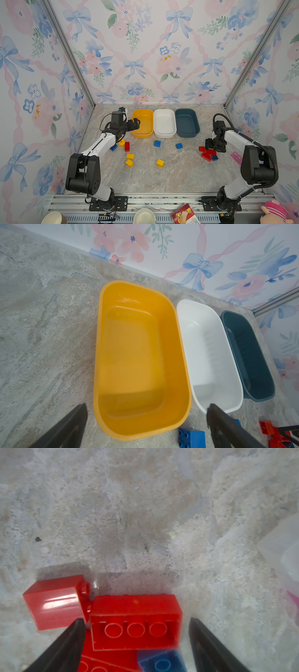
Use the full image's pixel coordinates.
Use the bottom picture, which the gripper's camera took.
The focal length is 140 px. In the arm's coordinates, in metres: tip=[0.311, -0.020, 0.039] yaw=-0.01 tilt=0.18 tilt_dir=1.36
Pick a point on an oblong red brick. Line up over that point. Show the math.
Oblong red brick: at (135, 622)
Spot straight below the gripper: (135, 621)
Offset right in the image ≈ 0.000 m
Offset up in the image ≈ 0.000 m
Image right, in the arm's axes = (cos(yaw), sin(yaw)) = (cos(-0.01), sin(-0.01)) = (1.000, -0.010)
Image up, in the arm's axes = (-sin(yaw), cos(yaw)) = (0.010, 1.000)
Move = offset right × image right + offset up × image up = 0.000 × (1.000, -0.010) + 0.000 × (0.010, 1.000) = (0.000, 0.000) m
Target = tip + move = (0.311, -0.020) + (0.000, 0.000) = (0.311, -0.020) m
Distance to move = √(0.000² + 0.000²) = 0.000 m
Lined up already (within 0.02 m)? 0.000 < 0.02, so yes
